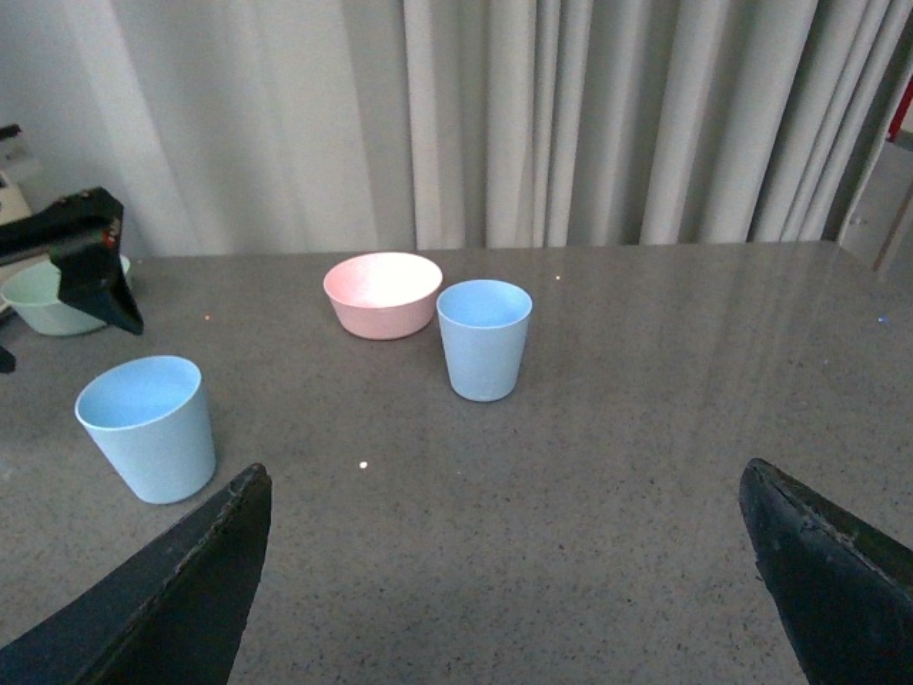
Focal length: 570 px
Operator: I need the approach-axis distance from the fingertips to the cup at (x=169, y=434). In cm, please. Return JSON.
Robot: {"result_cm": 20.8}
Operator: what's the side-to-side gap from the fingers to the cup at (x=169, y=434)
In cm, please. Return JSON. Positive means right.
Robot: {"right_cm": -19.2}
